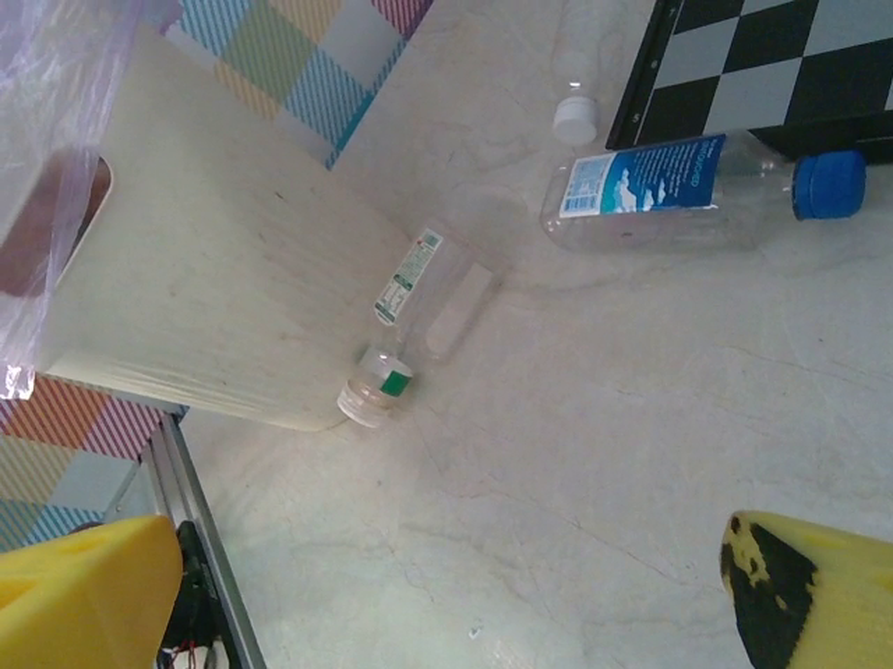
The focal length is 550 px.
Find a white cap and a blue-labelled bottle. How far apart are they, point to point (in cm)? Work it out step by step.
White cap: pixel (575, 126), depth ≈ 38.0 cm
Blue-labelled bottle: pixel (720, 188), depth ≈ 26.6 cm
Difference across the image ≈ 8.6 cm
Depth difference = 38.0 − 26.6 = 11.4 cm
Straight-line distance = √(difference across the image² + depth difference²) = √(8.6² + 11.4²) = 14.3 cm
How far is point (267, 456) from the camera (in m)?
0.547
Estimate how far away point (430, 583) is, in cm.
35.7
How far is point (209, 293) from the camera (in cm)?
35.1
